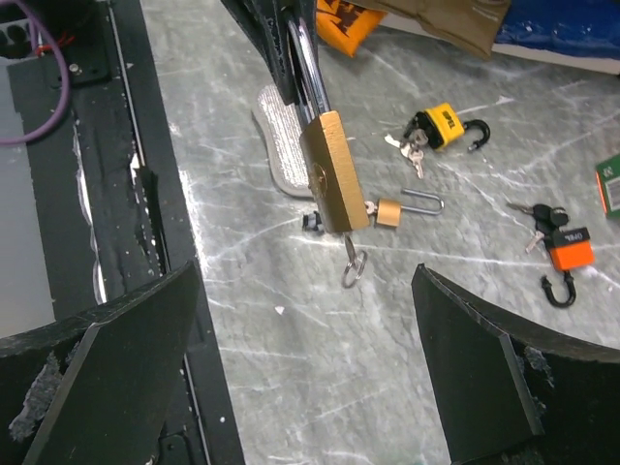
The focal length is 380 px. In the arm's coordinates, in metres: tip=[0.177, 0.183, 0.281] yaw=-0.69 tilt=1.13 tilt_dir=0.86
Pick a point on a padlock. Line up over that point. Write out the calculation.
Padlock: pixel (569, 247)
Going straight down, the gripper lands at: (300, 309)
Error right in the image ~ 0.301 m
Error up in the image ~ 0.069 m
Image right, in the arm's axes = (cos(yaw), sin(yaw)) = (cos(-0.69), sin(-0.69)) = (0.771, -0.637)
Image up, in the arm's axes = (-sin(yaw), cos(yaw)) = (0.637, 0.771)
Move = error right * image right + error up * image up = 0.301 * (0.771, -0.637) + 0.069 * (0.637, 0.771) = (0.276, -0.139) m
Target = tip + move = (0.177, 0.183) + (0.276, -0.139) = (0.453, 0.044) m
Distance to move = sqrt(0.276**2 + (-0.139)**2) = 0.309 m
Lined up already (within 0.02 m)? 0.309 >= 0.02, so no
